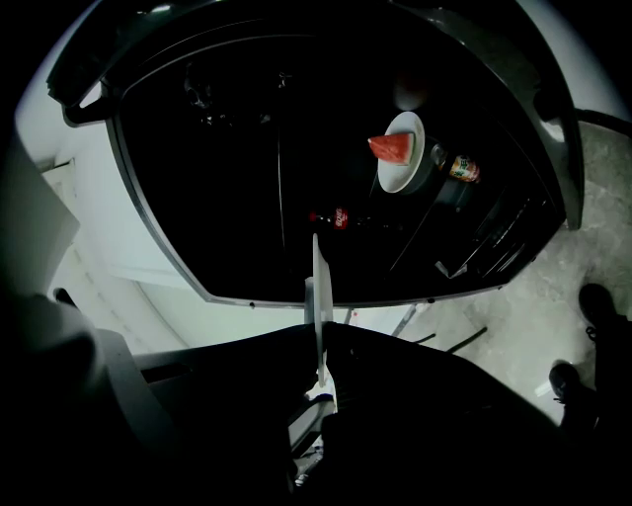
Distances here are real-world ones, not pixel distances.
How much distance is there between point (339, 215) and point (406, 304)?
9.94 inches

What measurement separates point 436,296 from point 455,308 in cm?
67.7

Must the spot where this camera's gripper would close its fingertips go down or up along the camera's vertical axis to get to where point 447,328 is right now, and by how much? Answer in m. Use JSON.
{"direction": "down", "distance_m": 0.420}

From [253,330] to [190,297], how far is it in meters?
0.599

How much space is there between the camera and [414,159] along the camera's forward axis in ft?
0.600

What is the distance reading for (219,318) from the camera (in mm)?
1066

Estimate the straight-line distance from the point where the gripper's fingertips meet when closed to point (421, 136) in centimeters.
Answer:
26.5

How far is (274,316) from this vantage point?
3.427 ft

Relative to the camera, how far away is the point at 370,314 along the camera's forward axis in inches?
39.28

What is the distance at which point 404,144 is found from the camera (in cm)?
18.1

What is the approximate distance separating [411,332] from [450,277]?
0.966 metres

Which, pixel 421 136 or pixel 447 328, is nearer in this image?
pixel 421 136

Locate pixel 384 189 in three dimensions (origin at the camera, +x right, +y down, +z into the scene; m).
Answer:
(0.120, -0.120, 0.271)

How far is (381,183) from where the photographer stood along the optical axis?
0.283m

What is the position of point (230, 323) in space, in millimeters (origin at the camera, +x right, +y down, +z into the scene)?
(-810, 639, 1103)

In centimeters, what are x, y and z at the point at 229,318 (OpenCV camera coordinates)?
(-78.4, 57.1, 106.3)

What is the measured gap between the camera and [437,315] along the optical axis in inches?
30.53

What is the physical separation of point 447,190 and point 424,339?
89.9 centimetres

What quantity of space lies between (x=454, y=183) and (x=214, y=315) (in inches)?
67.10

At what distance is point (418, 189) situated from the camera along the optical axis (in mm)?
213

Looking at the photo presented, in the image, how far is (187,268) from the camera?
6.87 inches
